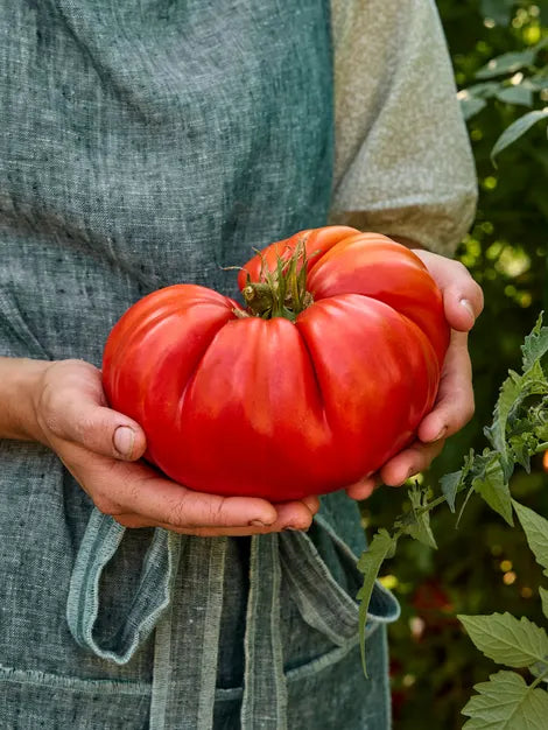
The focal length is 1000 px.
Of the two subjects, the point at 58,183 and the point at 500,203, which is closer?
the point at 58,183

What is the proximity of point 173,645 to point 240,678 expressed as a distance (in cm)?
10

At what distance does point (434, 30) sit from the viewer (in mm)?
1144

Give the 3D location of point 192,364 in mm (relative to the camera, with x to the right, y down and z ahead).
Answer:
(-60, 0, 745)

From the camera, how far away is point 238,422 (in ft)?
2.35

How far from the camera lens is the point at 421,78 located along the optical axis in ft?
3.71

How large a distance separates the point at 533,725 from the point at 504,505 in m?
0.13

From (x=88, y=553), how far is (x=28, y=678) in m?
0.13

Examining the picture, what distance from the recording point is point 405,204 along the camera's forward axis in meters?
1.12

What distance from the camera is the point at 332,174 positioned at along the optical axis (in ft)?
3.76

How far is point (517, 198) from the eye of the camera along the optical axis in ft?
5.64

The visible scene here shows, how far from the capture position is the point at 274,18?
103 cm

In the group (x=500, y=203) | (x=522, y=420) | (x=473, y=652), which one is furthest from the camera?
(x=473, y=652)

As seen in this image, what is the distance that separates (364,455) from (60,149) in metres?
0.43

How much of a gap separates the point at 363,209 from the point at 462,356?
29cm

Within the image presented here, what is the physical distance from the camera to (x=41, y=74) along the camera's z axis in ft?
3.10

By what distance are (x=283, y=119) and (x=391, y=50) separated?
0.63 ft

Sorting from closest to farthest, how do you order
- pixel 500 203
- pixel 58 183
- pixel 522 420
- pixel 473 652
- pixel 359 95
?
1. pixel 522 420
2. pixel 58 183
3. pixel 359 95
4. pixel 500 203
5. pixel 473 652

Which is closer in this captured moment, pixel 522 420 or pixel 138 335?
pixel 522 420

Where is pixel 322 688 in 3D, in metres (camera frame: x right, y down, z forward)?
(0.05, 0.34, 1.05)

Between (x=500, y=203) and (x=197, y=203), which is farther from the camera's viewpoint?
(x=500, y=203)

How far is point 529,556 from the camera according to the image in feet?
6.34

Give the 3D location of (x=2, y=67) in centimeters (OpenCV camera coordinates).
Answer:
(-25, -28, 93)
